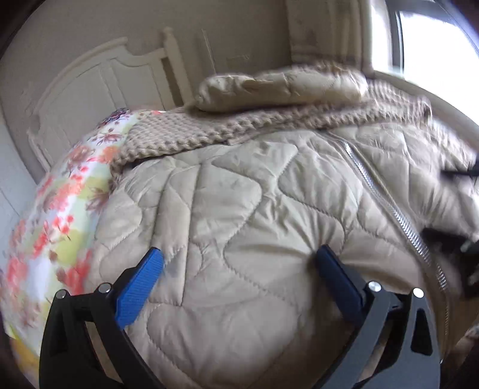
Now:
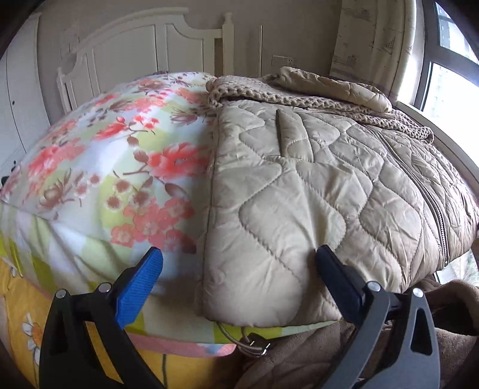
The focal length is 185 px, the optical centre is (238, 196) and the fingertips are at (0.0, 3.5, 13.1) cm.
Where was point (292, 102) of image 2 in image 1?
[203, 142]
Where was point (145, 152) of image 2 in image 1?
[63, 268]
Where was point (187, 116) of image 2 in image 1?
[103, 195]
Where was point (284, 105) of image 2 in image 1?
[192, 151]
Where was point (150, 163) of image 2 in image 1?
[68, 282]
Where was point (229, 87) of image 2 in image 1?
[121, 154]
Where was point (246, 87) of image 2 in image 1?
[139, 145]
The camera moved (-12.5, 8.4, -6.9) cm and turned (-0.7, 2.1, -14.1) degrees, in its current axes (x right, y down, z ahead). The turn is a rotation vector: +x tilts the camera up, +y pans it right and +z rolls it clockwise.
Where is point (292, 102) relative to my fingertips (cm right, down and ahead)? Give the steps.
In image 1: (203, 142)
Lens distortion: too large to triangulate
Depth by eye: about 27.4 cm
Right of the camera: about 9.1 cm
Down from the camera: about -15.9 cm
Offset = (right, down, depth) - fingertips = (9.1, -15.9, 27.4) - (0.0, 3.5, 13.1) = (9.1, -19.4, 14.3) cm
Between the fingers? no
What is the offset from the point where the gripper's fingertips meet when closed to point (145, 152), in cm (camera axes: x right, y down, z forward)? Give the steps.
In image 1: (63, 268)
Lens distortion: too large to triangulate
Depth by eye: about 19.1 cm
Right of the camera: about -10.9 cm
Down from the camera: about -5.2 cm
Offset = (right, down, depth) - fingertips = (-10.9, -5.2, 19.1) - (0.0, 3.5, 13.1) = (-10.9, -8.7, 6.0) cm
Between the fingers? no
